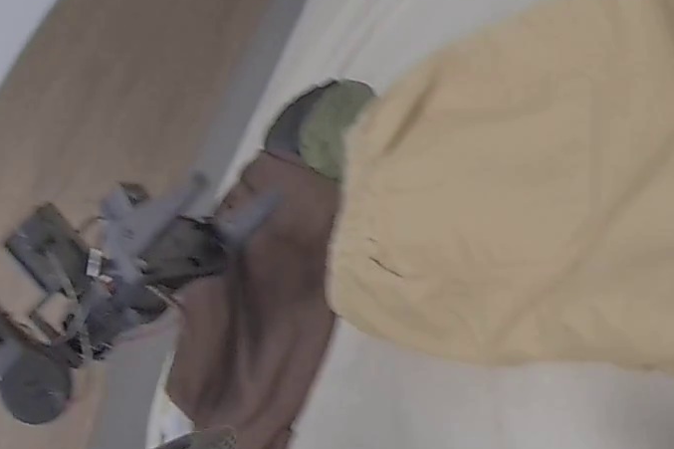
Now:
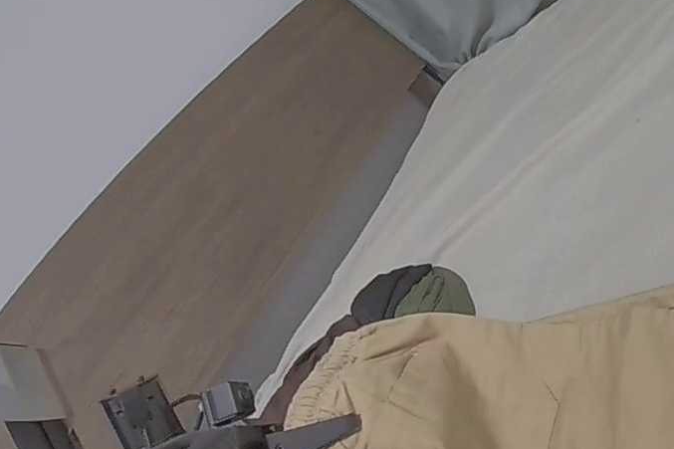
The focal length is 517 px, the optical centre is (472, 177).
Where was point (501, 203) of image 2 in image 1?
[401, 3]
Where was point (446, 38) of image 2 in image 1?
out of view
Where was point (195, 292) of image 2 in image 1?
[108, 175]
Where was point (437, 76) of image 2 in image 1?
out of view
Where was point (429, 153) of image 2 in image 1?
out of view
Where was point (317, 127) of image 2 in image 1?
out of view
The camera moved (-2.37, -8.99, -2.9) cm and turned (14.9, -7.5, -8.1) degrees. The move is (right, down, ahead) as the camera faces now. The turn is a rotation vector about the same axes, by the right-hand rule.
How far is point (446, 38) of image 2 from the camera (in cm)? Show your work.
Same point in image 1: out of view, so can't triangulate
Depth ~ 147.5 cm
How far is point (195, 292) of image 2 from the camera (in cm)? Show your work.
Same point in image 1: (108, 175)
Lens distortion: too large to triangulate
Depth ~ 93.5 cm
